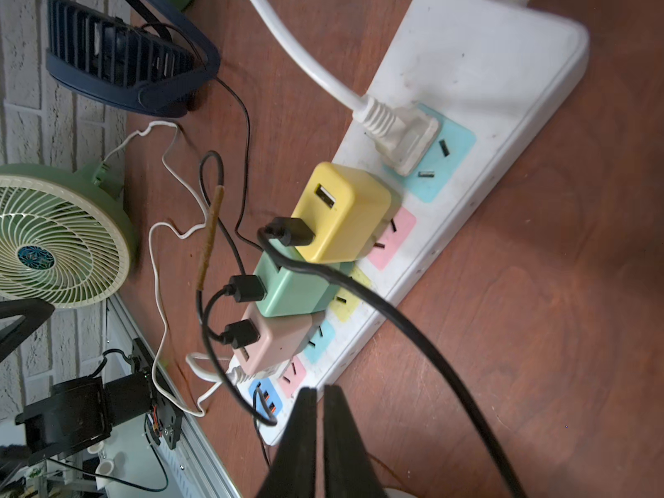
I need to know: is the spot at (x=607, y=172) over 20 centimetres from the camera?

no

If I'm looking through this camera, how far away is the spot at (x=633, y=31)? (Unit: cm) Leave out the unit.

11.1

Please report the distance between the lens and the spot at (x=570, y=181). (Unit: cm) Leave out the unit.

12.6

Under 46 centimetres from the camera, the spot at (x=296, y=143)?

yes

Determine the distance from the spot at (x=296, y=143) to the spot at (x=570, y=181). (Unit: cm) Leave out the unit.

18.2

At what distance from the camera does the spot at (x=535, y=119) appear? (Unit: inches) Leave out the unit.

4.6

